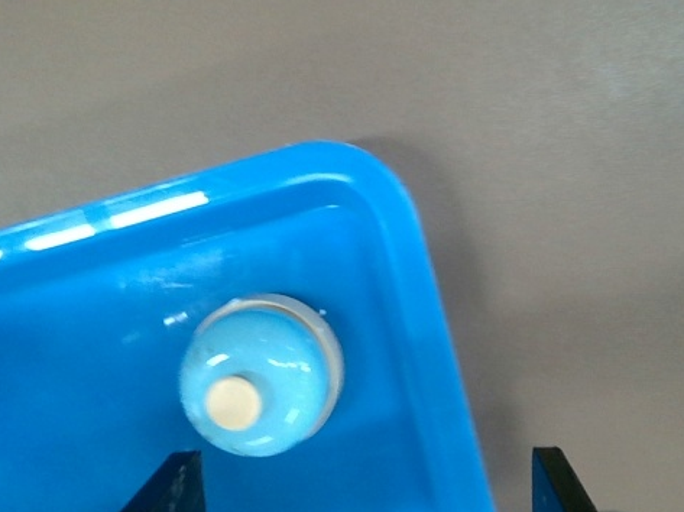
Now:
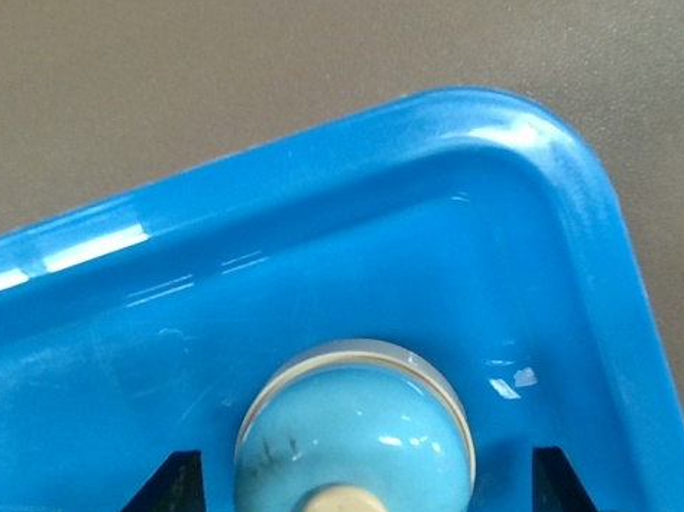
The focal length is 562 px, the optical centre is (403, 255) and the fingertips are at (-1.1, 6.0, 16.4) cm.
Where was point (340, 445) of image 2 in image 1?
[238, 355]
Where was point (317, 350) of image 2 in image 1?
[245, 298]
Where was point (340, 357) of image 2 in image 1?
[255, 304]
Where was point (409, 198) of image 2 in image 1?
[306, 205]
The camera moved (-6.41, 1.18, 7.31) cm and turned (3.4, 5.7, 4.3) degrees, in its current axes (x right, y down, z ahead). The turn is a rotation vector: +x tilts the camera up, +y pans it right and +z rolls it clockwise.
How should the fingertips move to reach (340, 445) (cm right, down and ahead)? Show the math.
In image 1: (238, 355)
Lens distortion: small
Corrected for the turn = (238, 355) rotated by (-3.4, -5.7, -4.3) degrees = (182, 409)
Parallax in x = 182 - 340 = -158 px
Pixels from centre = 182 - 403 = -221 px
Depth = (focal length · move right - pixels from centre · move ahead) / parallax = (562 · (-6.41) - (-221) · 7.31) / (-158) = (-3602.42 - (-1615.51)) / (-158) = -1986.91 / (-158) = 12.6 cm
Right of the camera = (x - centre x) · depth / focal length = (340 - 403) · 12.6 / 562 = -1.4 cm
Down from the camera = (y - centre y) · depth / focal length = (445 - 255) · 12.6 / 562 = 4.3 cm
Offset = (right, down, depth) - fingertips = (-1.4, 4.3, 12.6) - (-1.1, 6.0, 16.4) = (-0.3, -1.7, -3.8) cm
Between the fingers? no
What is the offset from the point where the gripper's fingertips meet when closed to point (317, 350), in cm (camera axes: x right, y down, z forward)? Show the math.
In image 1: (245, 298)
Lens distortion: small
Corrected for the turn = (245, 298) rotated by (-3.4, -5.7, -4.3) degrees = (187, 348)
Parallax in x = 187 - 317 = -130 px
Pixels from centre = 187 - 403 = -216 px
Depth = (focal length · move right - pixels from centre · move ahead) / parallax = (562 · (-6.41) - (-216) · 7.31) / (-130) = (-3602.42 - (-1578.96)) / (-130) = -2023.46 / (-130) = 15.6 cm
Right of the camera = (x - centre x) · depth / focal length = (317 - 403) · 15.6 / 562 = -2.4 cm
Down from the camera = (y - centre y) · depth / focal length = (350 - 255) · 15.6 / 562 = 2.6 cm
Offset = (right, down, depth) - fingertips = (-2.4, 2.6, 15.6) - (-1.1, 6.0, 16.4) = (-1.3, -3.4, -0.8) cm
Between the fingers? no
